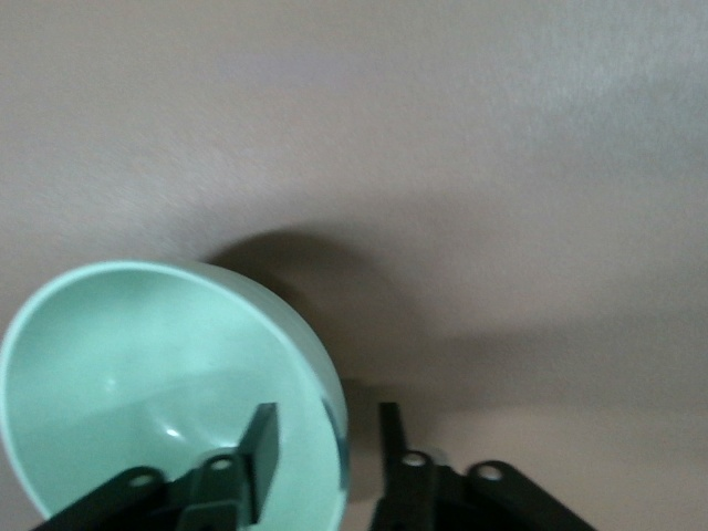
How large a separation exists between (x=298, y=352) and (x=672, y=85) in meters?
0.155

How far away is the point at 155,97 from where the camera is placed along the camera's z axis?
18.3 cm

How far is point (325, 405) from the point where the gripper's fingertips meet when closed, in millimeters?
28

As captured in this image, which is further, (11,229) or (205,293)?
(11,229)

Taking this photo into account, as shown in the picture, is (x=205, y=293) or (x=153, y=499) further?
(x=205, y=293)

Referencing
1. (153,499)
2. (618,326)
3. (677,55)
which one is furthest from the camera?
(618,326)

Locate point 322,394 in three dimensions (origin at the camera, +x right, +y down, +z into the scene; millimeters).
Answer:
(-11, 42, 140)

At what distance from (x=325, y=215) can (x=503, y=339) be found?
3.54 inches

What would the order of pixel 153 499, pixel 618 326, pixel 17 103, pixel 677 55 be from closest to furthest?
pixel 153 499, pixel 677 55, pixel 618 326, pixel 17 103

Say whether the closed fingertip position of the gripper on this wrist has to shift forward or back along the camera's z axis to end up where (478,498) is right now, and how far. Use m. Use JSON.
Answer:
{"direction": "back", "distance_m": 0.061}

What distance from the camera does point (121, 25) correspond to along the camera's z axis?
0.178m

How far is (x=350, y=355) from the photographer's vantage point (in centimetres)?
19.2

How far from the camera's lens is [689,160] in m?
0.148

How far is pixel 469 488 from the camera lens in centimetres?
10.7

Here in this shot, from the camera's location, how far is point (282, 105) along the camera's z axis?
172 mm

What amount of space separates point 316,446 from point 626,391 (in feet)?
0.421

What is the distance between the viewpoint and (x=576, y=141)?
154mm

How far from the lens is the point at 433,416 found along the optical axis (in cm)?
19.1

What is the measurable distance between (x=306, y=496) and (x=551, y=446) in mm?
106

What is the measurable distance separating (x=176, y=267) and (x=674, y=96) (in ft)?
0.575

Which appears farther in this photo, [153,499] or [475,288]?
[475,288]

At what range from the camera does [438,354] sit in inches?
7.23

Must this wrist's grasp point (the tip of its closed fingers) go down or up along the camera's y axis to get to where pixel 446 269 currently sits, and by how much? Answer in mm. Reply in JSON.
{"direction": "up", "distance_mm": 59}

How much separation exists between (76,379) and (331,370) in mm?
102

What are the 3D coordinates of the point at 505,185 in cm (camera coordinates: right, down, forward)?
(5.6, -3.1, 16.2)

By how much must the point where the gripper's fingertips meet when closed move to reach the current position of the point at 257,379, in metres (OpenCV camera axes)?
(-0.034, -0.009, 0.029)

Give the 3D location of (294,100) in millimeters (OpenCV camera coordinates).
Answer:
(-25, -67, 171)
